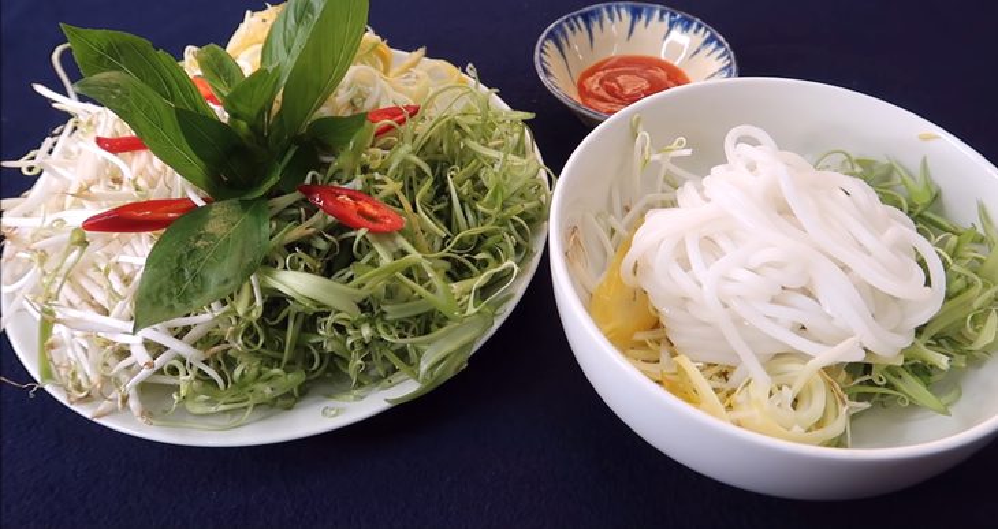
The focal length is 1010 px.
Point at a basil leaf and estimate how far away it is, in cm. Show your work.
Pixel: (151, 125)
Endpoints: (96, 74), (224, 193)
Size in pixels = √((224 - 96)² + (193 - 74)²) = 175 px
Physical size ≈ 6.5 cm
Depth = focal length × physical size / size in pixels = 1010 × 6.5 / 175 = 37.5 cm
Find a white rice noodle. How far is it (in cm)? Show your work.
Pixel: (784, 263)
Endpoints: (633, 243), (942, 285)
Size in pixels = √((942 - 633)² + (285 - 243)²) = 312 px
Physical size ≈ 11.2 cm
Depth = focal length × physical size / size in pixels = 1010 × 11.2 / 312 = 36.3 cm
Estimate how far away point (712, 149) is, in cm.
42.8
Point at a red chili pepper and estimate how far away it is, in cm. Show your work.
Pixel: (140, 216)
Endpoints: (84, 227), (196, 205)
Size in pixels = √((196 - 84)² + (227 - 205)²) = 114 px
Physical size ≈ 4.7 cm
Depth = focal length × physical size / size in pixels = 1010 × 4.7 / 114 = 41.6 cm
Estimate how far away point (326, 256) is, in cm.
42.4
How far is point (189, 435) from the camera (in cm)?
39.1
